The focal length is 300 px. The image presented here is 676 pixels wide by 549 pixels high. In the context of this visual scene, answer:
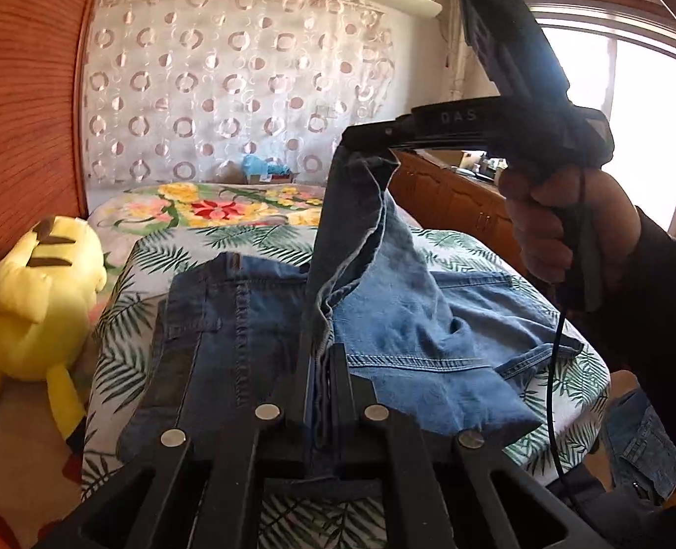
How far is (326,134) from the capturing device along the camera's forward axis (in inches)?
82.13

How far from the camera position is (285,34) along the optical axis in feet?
5.179

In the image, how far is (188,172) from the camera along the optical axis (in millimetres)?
1863

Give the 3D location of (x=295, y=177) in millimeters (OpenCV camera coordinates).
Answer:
(-309, -723, 2164)

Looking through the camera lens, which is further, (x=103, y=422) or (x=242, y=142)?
(x=242, y=142)

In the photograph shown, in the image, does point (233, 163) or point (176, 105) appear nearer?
point (176, 105)

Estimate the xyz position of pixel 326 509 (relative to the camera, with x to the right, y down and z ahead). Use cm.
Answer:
(-0.6, 16.2, 16.4)

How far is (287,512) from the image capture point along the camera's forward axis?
15.7 centimetres

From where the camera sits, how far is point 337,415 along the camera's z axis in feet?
0.261

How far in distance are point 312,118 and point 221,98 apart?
66.5 centimetres

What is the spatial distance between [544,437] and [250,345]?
0.990ft

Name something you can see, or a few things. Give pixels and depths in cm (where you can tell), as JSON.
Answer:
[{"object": "wooden cabinet", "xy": [459, 194], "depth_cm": 176.5}, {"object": "yellow plush toy", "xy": [39, 302]}, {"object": "bed", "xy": [168, 258], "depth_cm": 37.0}]

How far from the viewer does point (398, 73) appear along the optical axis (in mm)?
1994

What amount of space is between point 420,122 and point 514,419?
0.225 m

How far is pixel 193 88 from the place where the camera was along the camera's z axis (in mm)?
1556

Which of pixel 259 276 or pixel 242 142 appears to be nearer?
pixel 259 276

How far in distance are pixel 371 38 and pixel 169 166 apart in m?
1.760

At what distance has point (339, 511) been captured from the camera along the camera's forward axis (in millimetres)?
163
